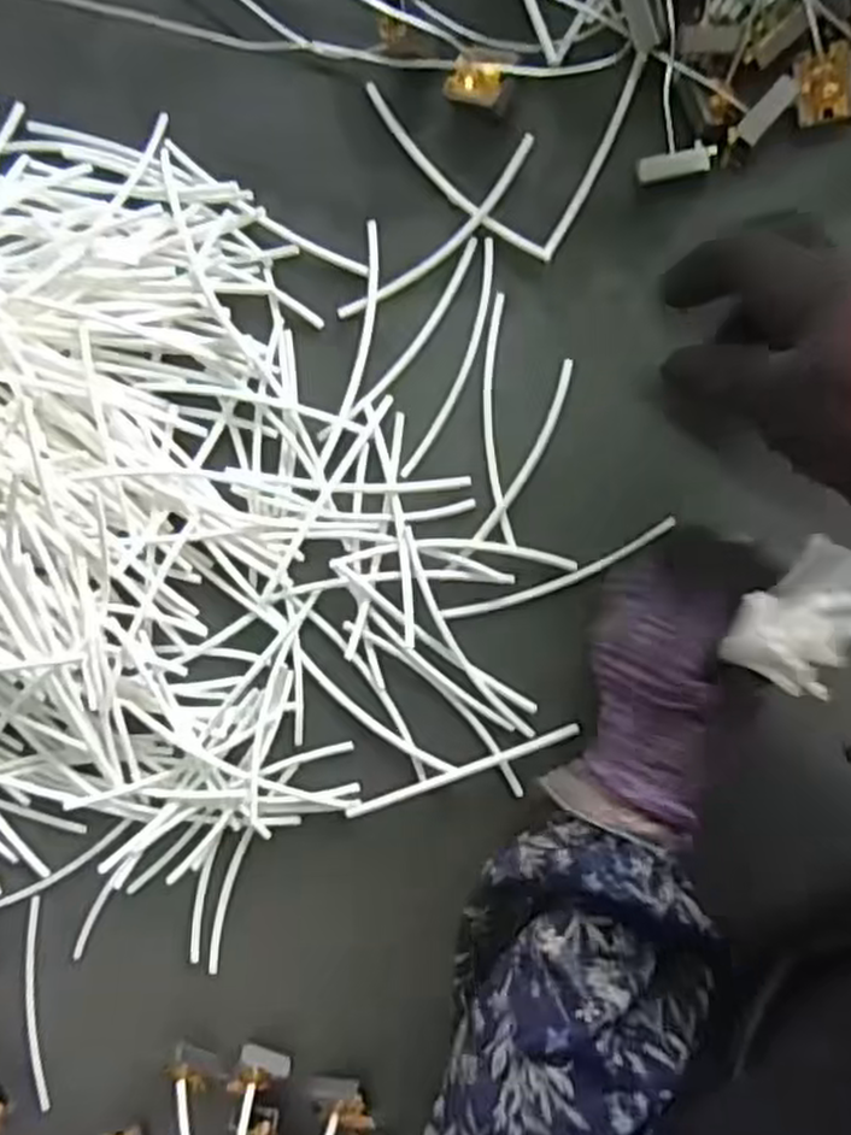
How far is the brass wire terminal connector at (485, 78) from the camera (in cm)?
44.1
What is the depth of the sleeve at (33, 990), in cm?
51.9
